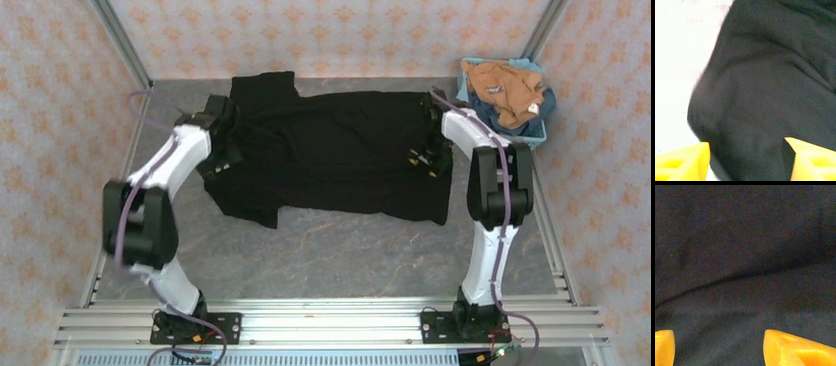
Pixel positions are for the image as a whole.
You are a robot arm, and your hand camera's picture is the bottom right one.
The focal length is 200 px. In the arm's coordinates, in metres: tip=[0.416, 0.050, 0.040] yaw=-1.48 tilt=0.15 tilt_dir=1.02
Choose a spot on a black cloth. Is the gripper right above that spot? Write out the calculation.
Black cloth: at (706, 236)
Going straight down, the gripper lands at: (723, 311)
Gap right in the image ≈ -0.009 m
Gap up in the image ≈ 0.044 m
Image right, in the arm's axes = (cos(yaw), sin(yaw)) = (cos(-1.48), sin(-1.48)) = (0.091, -0.996)
Image up, in the arm's axes = (-sin(yaw), cos(yaw)) = (0.996, 0.091)
Move = gap right × image right + gap up × image up = -0.009 × (0.091, -0.996) + 0.044 × (0.996, 0.091) = (0.043, 0.013) m
Goal = tip + move = (0.416, 0.050) + (0.043, 0.013) = (0.459, 0.063) m
Distance to move = √(0.043² + 0.013²) = 0.045 m
Lined up (within 0.02 m)? 0.045 ≥ 0.02, so no
